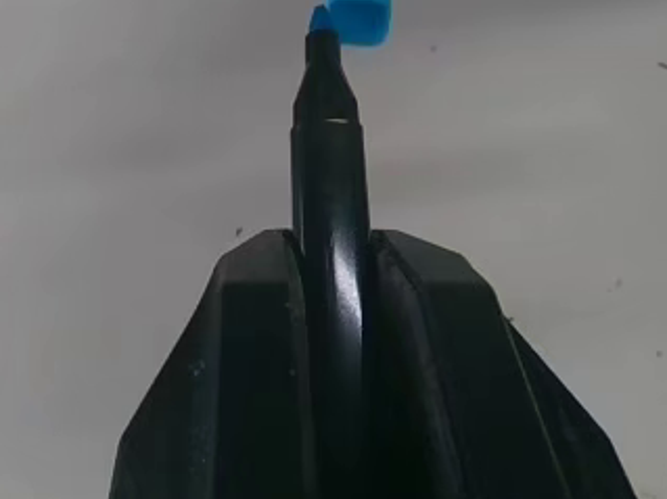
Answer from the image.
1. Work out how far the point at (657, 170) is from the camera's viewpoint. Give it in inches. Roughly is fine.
about 8 inches
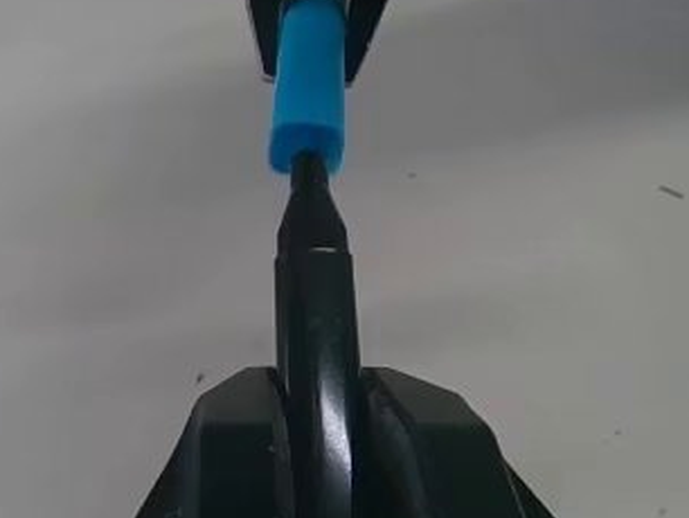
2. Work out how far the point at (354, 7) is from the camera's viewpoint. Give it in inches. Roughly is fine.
about 5 inches
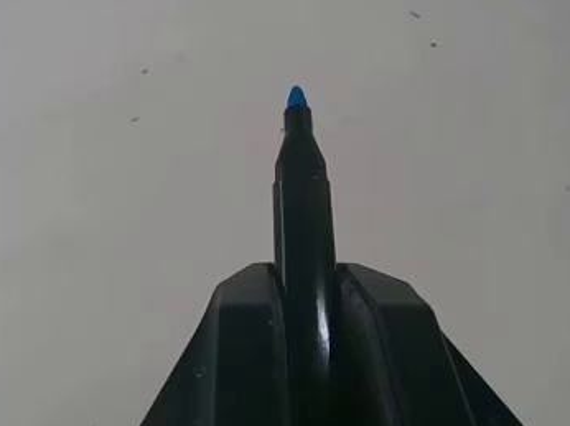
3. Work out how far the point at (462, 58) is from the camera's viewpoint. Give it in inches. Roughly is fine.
about 10 inches
